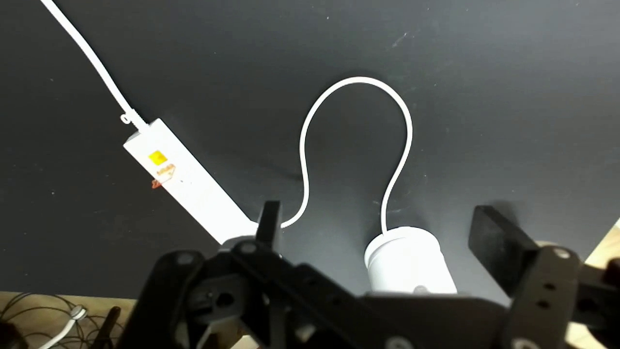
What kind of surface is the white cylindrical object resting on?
The white cylindrical object is on a flat, dark surface.
Tell me the distance from the camera to the surface at (34,50). Reply in plain English.
That's 445 millimetres.
From where this photo was taken, how far away is the adaptor at (191,186)? Reply in plain English.
About 520 millimetres from the camera.
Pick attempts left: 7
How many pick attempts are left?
7 pick attempts
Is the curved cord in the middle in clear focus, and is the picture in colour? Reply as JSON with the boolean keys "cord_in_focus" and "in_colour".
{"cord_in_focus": true, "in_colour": true}
How do the surface at (199,104) and the surface at (55,274) compare, which is closer to the camera? Reply in plain English.
That's the surface at (199,104).
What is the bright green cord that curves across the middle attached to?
The cord is white, not green, and it runs to a white cylindrical object.
